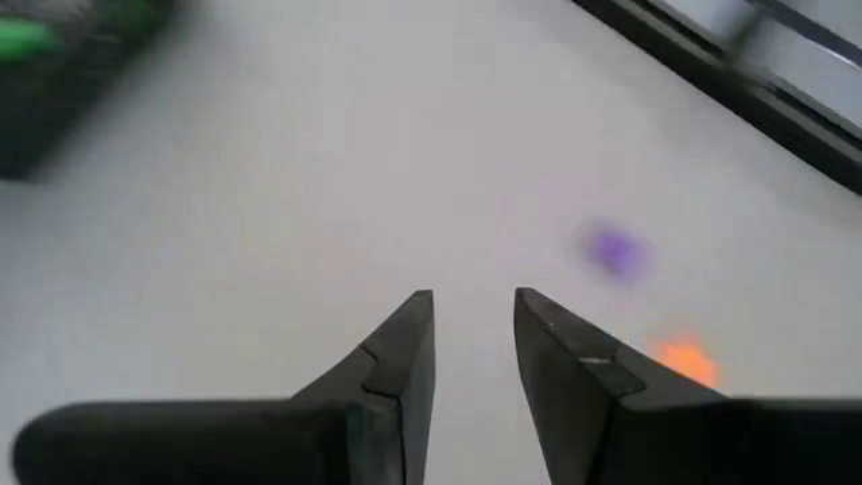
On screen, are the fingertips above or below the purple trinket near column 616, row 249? below
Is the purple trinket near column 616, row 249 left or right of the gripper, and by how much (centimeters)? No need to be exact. 8 right
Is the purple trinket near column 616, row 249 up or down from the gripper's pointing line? down
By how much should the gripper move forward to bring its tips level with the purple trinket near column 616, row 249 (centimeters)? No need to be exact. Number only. 11
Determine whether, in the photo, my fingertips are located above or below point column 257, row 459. above
